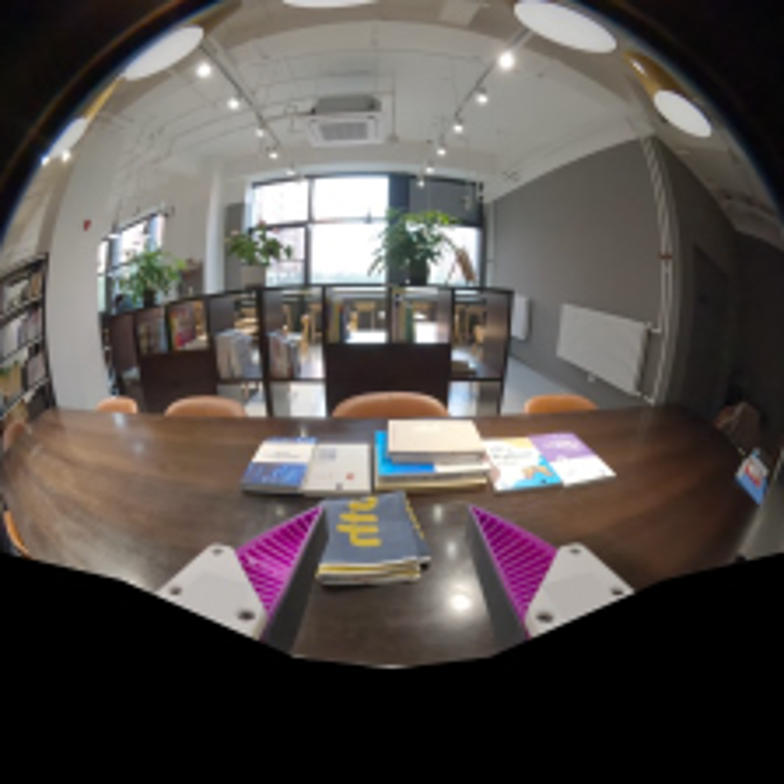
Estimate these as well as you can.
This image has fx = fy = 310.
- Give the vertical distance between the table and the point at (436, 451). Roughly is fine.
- It's 8 centimetres up.
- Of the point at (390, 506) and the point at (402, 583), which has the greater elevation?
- It's the point at (390, 506).
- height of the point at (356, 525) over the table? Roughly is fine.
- Its height is 4 centimetres.
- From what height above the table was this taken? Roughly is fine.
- The camera is at 44 centimetres.
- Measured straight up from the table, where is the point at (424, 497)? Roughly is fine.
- Its height is 0 centimetres.
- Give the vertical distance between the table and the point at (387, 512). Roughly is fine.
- Its height is 4 centimetres.
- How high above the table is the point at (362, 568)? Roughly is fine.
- Its height is 3 centimetres.
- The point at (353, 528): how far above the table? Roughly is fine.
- Its height is 4 centimetres.
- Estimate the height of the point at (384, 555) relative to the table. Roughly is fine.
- Its height is 4 centimetres.
